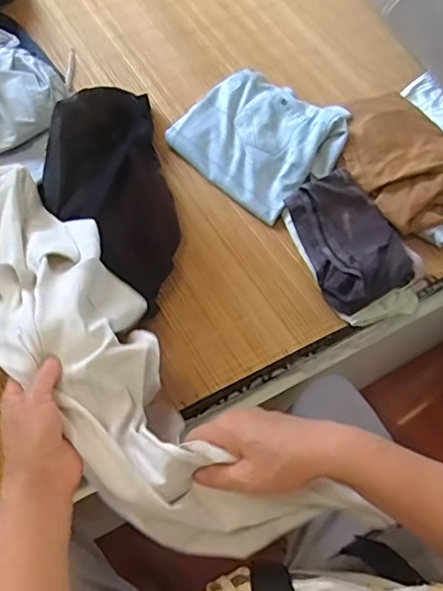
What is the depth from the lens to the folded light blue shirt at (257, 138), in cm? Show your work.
Opposite edges: (218, 84), (324, 176)
Physical size parallel to the image plane ~ 23.2 cm
Size in the image = sqrt((324 - 218)**2 + (176 - 84)**2) = 140 px
Focal length ~ 570 px
Depth = focal length * physical size / size in the image = 570 * 23.2 / 140 = 94.5 cm
